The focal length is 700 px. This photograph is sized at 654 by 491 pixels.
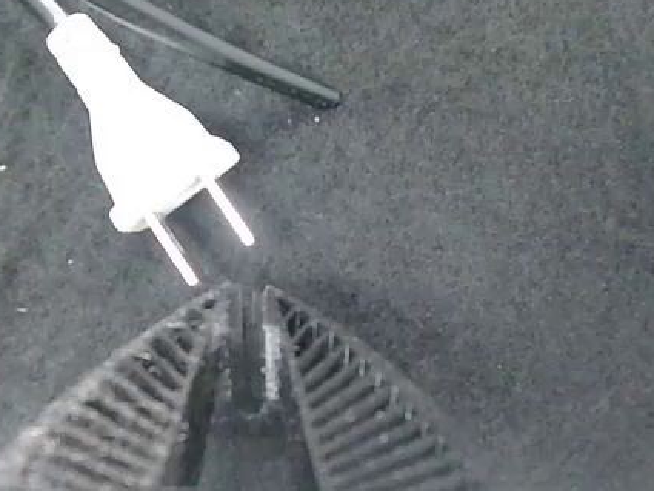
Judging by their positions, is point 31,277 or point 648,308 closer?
point 31,277

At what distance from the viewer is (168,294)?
0.130 meters

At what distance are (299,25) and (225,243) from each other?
4.5 centimetres

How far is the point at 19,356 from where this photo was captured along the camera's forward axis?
0.408ft

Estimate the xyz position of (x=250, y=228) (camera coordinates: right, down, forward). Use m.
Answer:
(-0.015, -0.003, 0.132)

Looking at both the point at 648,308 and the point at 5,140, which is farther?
the point at 648,308

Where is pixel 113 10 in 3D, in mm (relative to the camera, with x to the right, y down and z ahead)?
(-39, -43, 126)

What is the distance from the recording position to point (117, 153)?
0.117 m

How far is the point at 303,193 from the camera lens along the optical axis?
134mm

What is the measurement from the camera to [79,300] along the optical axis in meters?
0.126

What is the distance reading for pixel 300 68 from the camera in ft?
0.440

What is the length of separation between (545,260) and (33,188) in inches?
3.95

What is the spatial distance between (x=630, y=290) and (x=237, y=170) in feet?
0.275

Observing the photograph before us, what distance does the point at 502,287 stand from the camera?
0.142 metres

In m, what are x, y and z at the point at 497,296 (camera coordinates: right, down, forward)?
(0.034, 0.010, 0.142)

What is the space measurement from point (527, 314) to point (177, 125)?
7.8 centimetres

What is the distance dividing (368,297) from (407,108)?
3.8cm

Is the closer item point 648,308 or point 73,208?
point 73,208

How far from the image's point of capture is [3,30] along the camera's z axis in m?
0.123

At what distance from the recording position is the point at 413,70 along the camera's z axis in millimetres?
138

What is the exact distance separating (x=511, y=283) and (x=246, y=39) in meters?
0.071
